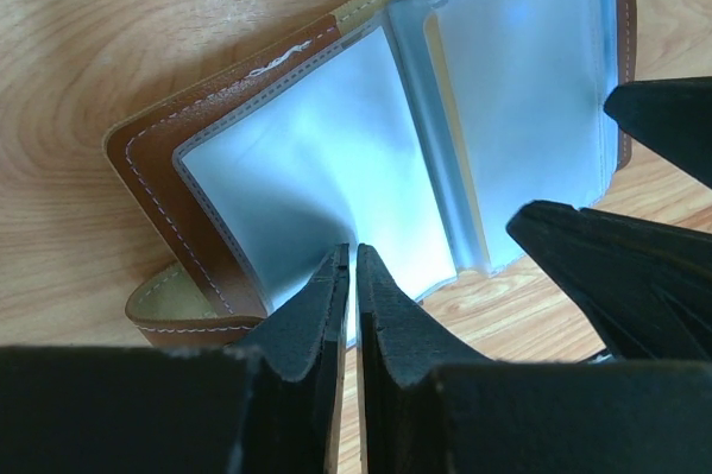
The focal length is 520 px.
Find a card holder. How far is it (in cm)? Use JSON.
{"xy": [382, 134], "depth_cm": 13.6}
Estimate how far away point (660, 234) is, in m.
0.11
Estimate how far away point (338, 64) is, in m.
0.12
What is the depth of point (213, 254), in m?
0.12
